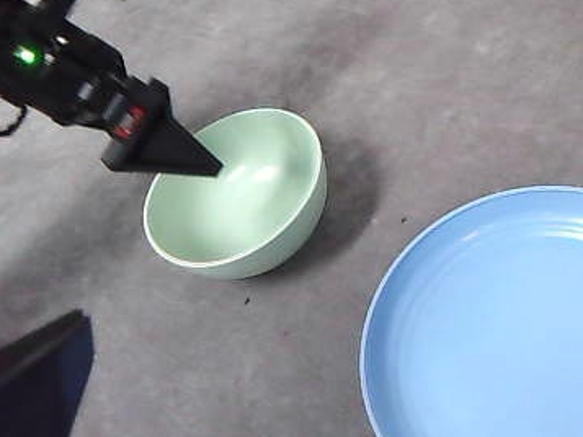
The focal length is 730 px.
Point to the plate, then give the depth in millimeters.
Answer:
(552, 356), 403 millimeters

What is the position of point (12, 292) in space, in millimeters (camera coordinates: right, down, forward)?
(-220, 58, 619)

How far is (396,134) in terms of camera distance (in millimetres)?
549

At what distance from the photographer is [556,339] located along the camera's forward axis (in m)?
0.408

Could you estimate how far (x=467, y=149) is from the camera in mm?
512

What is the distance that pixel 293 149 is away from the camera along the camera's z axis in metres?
0.554

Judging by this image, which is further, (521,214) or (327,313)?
(327,313)

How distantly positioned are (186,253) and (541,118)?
269 mm

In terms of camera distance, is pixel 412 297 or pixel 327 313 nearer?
pixel 412 297

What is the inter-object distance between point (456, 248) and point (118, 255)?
10.77 inches

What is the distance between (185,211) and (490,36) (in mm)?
277

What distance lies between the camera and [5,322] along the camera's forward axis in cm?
60.2

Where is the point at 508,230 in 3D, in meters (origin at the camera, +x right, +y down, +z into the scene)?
(0.135, 0.008, 0.450)

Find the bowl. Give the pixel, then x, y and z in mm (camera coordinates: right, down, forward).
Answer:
(234, 189), at (-44, -23, 580)

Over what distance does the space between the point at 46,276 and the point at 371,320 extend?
29.7 centimetres

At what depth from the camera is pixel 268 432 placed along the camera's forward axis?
17.92 inches

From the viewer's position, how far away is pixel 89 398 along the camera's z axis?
20.69 inches

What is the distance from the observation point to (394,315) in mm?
447

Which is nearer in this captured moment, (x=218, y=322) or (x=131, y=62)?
(x=218, y=322)
